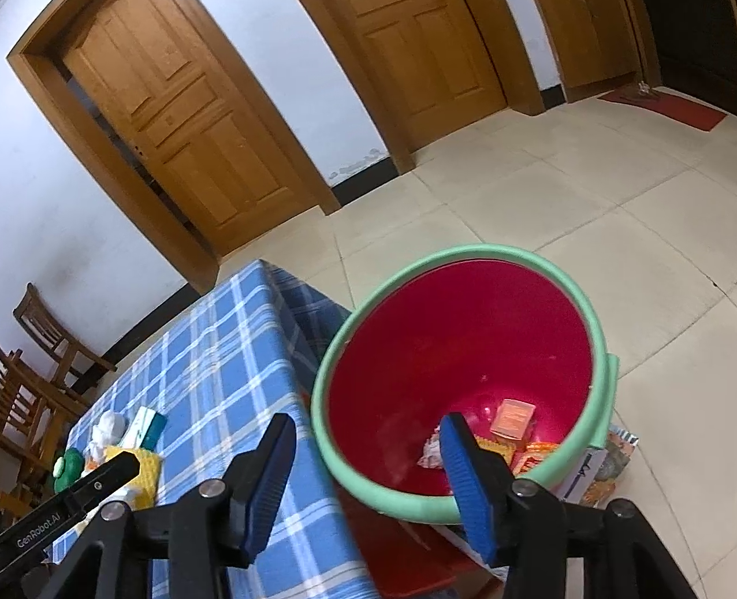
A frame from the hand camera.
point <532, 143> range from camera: 1.48 meters
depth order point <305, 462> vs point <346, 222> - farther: point <346, 222>
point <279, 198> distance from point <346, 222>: 0.54 meters
